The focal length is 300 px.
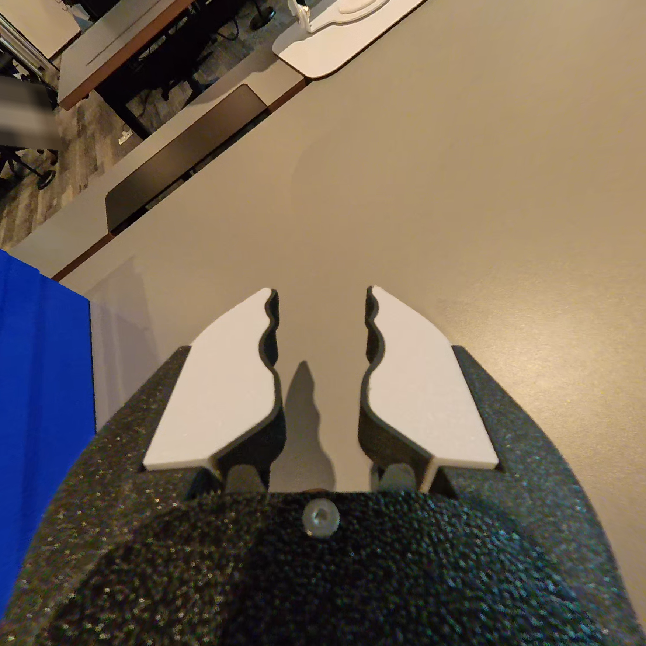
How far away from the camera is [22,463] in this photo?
18.7 cm

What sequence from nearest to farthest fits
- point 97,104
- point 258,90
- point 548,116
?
1. point 548,116
2. point 258,90
3. point 97,104

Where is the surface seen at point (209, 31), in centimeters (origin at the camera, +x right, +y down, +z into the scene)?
(-56.7, -146.1, 146.3)

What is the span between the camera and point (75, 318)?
0.298 m

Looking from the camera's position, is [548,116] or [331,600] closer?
[331,600]

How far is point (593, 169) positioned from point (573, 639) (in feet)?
0.762

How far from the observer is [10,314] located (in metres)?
0.238

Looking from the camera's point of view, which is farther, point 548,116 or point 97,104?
point 97,104

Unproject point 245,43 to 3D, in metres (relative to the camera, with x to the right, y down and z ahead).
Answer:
(-0.655, -2.368, 2.475)

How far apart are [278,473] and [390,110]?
1.018ft

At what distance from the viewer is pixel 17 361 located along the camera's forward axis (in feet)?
0.726

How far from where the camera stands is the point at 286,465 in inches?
7.12

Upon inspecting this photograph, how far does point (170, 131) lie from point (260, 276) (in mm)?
347

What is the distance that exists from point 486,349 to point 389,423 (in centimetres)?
11.8

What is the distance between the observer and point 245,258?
10.45 inches

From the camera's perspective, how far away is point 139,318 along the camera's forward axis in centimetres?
29.1

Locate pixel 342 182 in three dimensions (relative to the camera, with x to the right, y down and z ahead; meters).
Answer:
(0.017, -0.122, 0.255)

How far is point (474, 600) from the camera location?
0.042 metres

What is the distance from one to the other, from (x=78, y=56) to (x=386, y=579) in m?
2.118

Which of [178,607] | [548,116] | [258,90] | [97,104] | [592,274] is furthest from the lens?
[97,104]

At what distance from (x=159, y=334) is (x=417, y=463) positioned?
0.265 metres

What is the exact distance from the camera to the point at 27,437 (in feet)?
0.652

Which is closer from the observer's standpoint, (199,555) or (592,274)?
(199,555)
